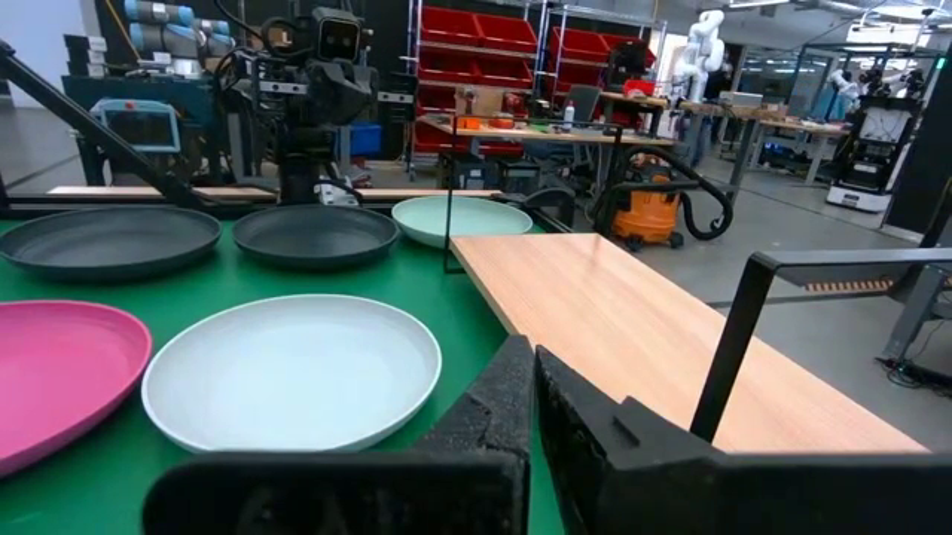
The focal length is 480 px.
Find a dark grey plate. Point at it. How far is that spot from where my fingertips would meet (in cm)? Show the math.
Where the fingertips would meet: pixel (525, 350), depth ≈ 10.9 cm
Dark grey plate: pixel (308, 237), depth ≈ 57.4 cm
Ahead = object depth - fingertip depth = 57.4 - 10.9 = 46.5 cm
Right of the fingertips ≈ -21.4 cm
Down from the fingertips ≈ -5.7 cm
Distance = √(ahead² + right² + down²) = √(46.5² + (-21.4)² + (-5.7)²) = 51.5 cm
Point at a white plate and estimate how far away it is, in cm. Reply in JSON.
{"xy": [302, 372], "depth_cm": 34.2}
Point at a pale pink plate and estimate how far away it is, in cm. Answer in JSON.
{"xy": [75, 344], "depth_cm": 33.7}
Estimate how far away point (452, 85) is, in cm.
344.2
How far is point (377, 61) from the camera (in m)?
3.30
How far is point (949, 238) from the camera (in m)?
2.06
